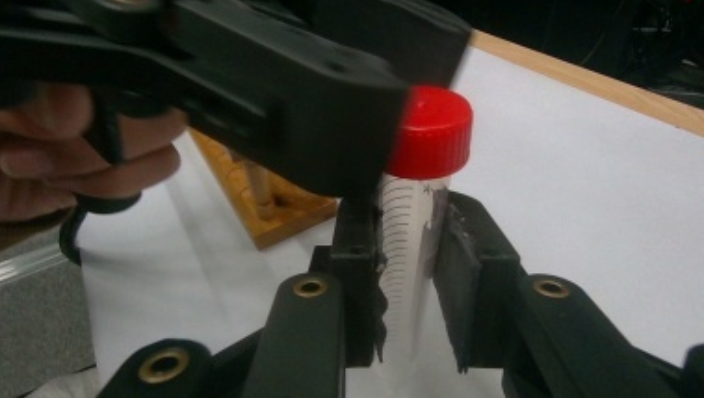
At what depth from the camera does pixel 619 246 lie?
26.8cm

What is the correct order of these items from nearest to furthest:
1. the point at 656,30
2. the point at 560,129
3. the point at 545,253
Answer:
the point at 545,253
the point at 560,129
the point at 656,30

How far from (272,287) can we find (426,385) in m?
0.12

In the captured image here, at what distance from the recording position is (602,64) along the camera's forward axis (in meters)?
1.41

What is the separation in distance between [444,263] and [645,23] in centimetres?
190.4

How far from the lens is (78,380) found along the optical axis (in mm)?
303

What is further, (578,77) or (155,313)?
(578,77)

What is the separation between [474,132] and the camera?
389mm

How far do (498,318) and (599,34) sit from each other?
159.9cm

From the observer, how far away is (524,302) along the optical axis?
0.07 m

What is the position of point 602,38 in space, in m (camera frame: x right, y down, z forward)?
(0.851, -0.546, 1.334)

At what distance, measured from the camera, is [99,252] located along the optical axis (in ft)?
0.99

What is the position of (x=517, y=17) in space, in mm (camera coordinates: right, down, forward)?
(607, -665, 1459)

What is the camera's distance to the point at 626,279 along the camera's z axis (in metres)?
0.25

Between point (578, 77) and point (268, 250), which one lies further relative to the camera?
point (578, 77)

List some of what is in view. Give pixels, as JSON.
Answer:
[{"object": "clear graduated plastic tube", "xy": [411, 252]}]

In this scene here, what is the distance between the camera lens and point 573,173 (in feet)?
1.09

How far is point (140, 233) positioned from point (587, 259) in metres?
0.32
